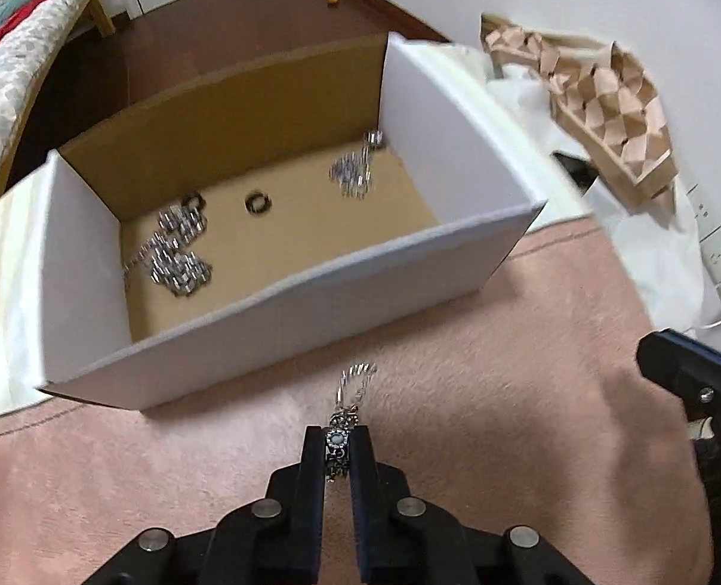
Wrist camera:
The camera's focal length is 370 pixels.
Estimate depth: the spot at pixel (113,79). about 39.8 in
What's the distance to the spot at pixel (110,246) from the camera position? about 6.5 in
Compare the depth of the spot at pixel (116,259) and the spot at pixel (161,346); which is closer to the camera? the spot at pixel (161,346)
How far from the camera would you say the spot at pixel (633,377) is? about 6.5 in
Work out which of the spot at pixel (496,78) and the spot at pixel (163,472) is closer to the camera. the spot at pixel (163,472)
